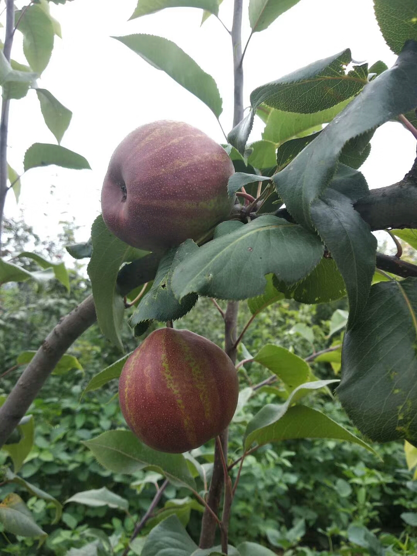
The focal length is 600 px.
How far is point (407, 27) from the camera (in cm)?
28.1
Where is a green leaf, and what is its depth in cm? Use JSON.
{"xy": [250, 258], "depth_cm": 26.7}
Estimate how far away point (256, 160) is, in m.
0.415
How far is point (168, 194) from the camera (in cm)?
31.6
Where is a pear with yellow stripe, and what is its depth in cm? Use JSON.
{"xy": [165, 185], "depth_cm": 31.7}
